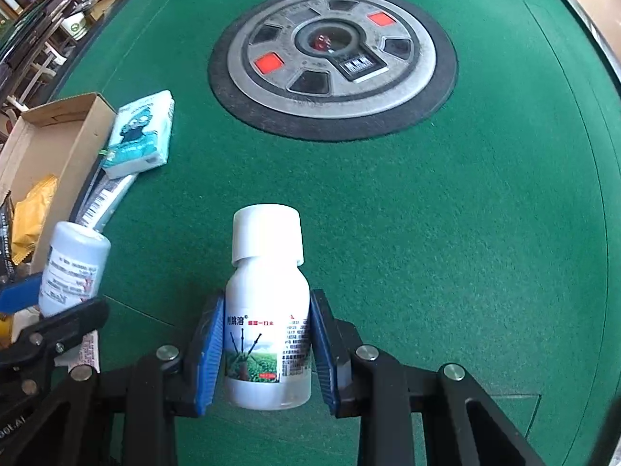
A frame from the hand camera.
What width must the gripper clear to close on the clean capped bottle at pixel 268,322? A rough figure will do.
0.03 m
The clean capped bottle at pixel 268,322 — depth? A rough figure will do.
0.10 m
